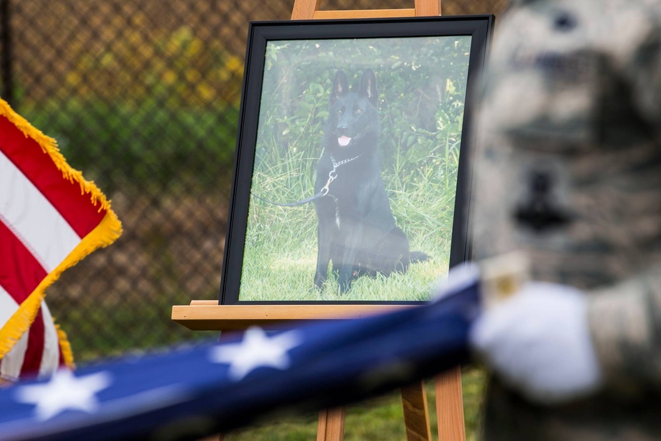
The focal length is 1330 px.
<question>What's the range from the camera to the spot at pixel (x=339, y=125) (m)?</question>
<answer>About 2.253 m</answer>
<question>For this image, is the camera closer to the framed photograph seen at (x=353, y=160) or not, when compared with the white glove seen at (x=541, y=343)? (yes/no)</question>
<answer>No</answer>
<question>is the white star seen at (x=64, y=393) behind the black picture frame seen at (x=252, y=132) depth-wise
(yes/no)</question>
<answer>No</answer>
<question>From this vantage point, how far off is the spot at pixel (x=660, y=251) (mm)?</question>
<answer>About 1328 mm</answer>
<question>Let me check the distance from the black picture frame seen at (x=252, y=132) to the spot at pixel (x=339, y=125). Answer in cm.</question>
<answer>About 15.1 cm</answer>
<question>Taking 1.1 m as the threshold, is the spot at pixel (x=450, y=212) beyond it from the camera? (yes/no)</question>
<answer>Yes</answer>
